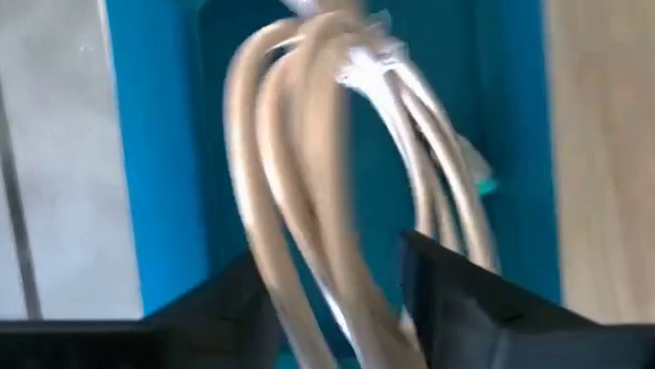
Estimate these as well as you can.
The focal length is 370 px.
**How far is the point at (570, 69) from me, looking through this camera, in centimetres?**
18 cm

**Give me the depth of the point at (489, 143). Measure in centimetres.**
19 cm

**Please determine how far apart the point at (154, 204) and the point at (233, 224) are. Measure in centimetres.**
5 cm

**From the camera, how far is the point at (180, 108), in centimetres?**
21 cm

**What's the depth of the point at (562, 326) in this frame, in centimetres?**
5 cm

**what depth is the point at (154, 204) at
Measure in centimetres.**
19 cm

